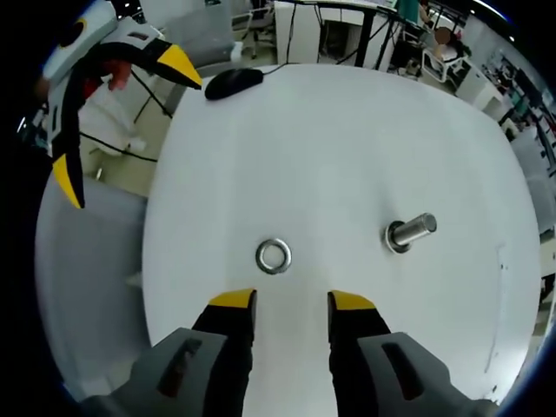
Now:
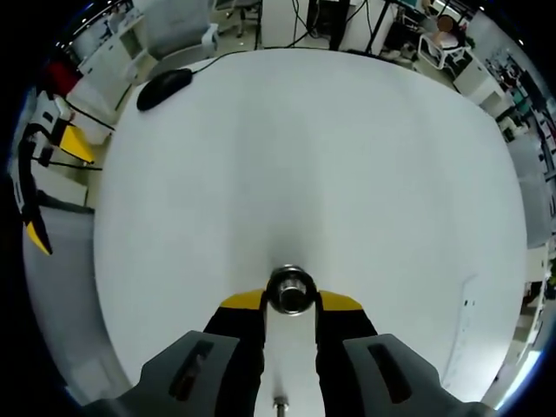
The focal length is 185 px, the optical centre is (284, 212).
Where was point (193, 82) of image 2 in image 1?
[263, 82]
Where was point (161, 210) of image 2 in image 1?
[254, 184]
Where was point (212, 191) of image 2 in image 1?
[312, 167]
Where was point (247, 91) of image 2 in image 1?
[318, 95]
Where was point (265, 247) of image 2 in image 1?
[368, 212]
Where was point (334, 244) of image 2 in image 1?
[414, 210]
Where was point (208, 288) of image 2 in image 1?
[319, 257]
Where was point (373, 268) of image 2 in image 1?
[440, 228]
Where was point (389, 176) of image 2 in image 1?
[435, 163]
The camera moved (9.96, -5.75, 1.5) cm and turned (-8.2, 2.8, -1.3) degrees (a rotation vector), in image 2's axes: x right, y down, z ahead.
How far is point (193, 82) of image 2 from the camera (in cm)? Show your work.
Same point in image 1: (263, 82)
Lens distortion: too large to triangulate
Depth by eye ≈ 21.7 cm
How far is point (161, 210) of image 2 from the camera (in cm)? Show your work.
Same point in image 1: (254, 184)
Lens distortion: too large to triangulate
Depth by eye ≈ 17.7 cm
